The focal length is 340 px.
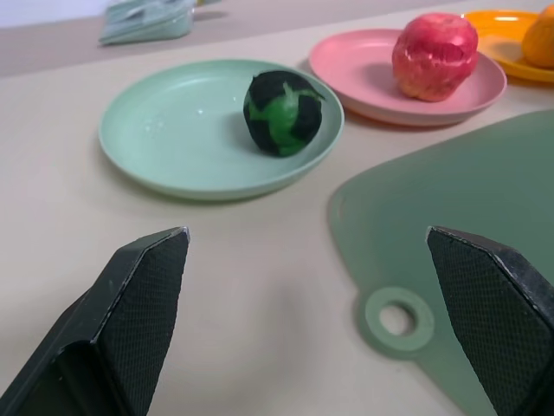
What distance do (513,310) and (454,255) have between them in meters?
0.023

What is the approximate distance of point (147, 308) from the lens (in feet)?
0.239

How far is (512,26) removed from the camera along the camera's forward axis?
0.447m

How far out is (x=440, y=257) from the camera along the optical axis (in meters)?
0.095

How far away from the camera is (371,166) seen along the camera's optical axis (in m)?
0.266

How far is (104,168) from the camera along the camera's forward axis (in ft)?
0.847

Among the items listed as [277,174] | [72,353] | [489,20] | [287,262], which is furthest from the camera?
[489,20]

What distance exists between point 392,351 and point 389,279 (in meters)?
0.042

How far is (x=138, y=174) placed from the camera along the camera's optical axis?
22.7cm

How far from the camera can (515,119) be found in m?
0.312

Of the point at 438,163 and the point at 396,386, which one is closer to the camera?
the point at 396,386

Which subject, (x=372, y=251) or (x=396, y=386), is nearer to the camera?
(x=396, y=386)

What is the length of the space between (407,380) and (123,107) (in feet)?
0.928

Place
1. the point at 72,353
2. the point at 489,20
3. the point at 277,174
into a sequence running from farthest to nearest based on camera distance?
the point at 489,20 → the point at 277,174 → the point at 72,353

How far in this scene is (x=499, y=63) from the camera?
358mm

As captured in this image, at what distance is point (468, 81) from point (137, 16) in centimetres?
42.8

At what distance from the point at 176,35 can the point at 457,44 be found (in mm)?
341

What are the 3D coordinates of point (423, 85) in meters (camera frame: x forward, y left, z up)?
(0.313, -0.135, 0.115)

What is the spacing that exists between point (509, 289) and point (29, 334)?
7.99 inches

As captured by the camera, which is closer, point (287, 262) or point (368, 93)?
point (287, 262)

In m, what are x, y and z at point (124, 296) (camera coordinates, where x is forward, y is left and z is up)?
(0.064, 0.029, -0.017)

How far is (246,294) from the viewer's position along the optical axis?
188 mm

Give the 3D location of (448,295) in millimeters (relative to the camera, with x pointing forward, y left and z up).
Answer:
(92, -46, -23)
